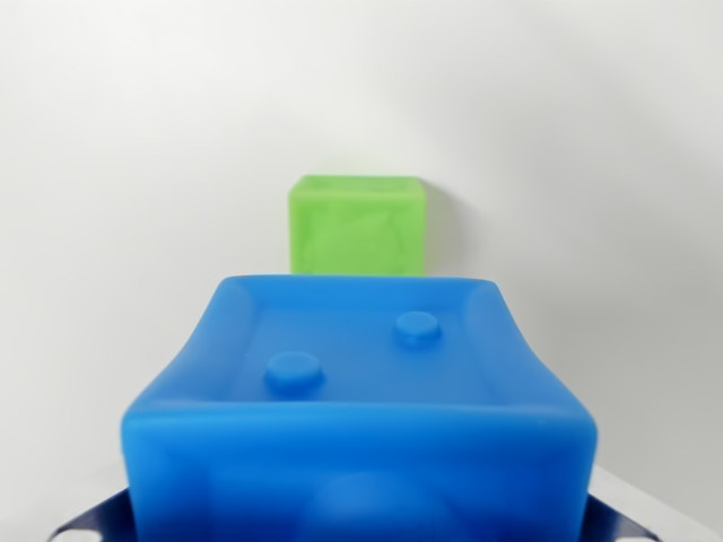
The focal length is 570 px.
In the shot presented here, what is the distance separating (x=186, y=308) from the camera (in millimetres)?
285

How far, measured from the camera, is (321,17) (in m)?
0.25

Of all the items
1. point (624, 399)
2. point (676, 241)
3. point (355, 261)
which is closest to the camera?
point (355, 261)

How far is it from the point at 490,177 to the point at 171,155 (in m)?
0.15

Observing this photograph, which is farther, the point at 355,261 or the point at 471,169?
the point at 471,169

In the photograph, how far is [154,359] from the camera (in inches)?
11.50

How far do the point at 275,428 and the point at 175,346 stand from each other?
0.24 metres

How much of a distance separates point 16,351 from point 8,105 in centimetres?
12.0

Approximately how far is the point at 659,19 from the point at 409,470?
25.5cm

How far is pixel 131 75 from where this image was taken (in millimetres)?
255

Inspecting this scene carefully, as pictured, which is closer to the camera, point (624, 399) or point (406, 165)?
point (406, 165)

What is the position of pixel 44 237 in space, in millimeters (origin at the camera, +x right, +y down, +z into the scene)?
(-155, -17, 274)

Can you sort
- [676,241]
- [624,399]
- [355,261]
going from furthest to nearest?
[624,399]
[676,241]
[355,261]

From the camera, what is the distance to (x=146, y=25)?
24.9cm

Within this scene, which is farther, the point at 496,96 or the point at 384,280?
the point at 496,96

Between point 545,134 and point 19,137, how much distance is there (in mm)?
239

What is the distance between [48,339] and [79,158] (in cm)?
9.3

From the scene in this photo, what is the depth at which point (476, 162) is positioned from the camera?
26.6cm

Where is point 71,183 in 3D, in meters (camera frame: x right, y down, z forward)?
(-0.139, -0.041, 0.268)

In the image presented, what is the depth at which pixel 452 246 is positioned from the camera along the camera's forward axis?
0.909 feet

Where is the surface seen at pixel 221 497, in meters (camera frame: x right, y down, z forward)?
(-0.019, 0.028, 0.073)

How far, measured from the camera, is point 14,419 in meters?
0.30

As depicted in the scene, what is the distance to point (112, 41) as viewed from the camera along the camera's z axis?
0.25 metres
